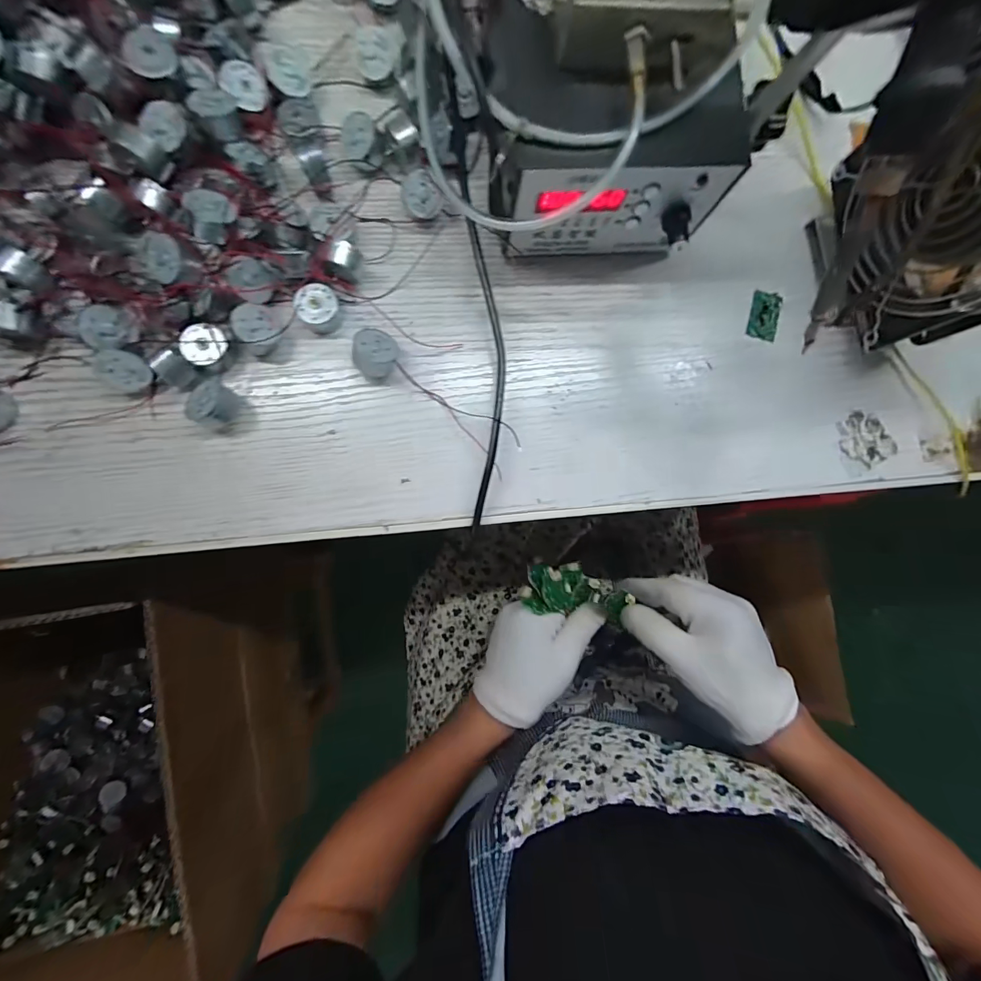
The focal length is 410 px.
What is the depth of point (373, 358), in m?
0.226
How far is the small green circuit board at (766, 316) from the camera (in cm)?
26.1
